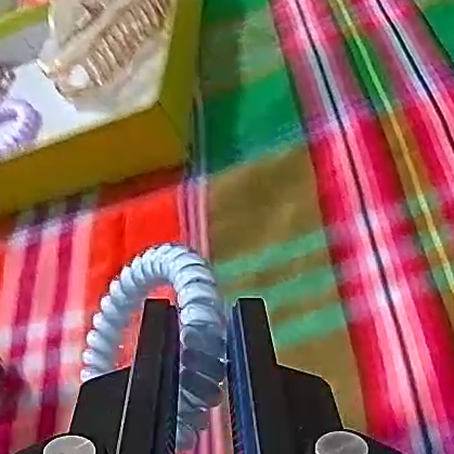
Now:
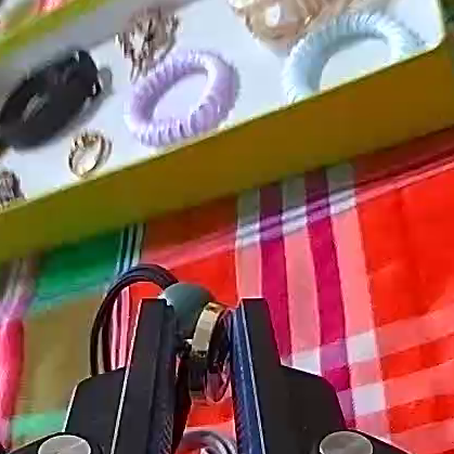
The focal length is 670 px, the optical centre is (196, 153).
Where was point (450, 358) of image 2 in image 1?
hidden
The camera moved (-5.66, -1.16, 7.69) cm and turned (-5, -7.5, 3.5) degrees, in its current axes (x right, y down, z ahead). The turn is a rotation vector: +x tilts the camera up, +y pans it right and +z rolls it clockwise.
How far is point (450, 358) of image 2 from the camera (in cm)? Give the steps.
In image 1: hidden, so can't triangulate
Depth ≈ 15.9 cm
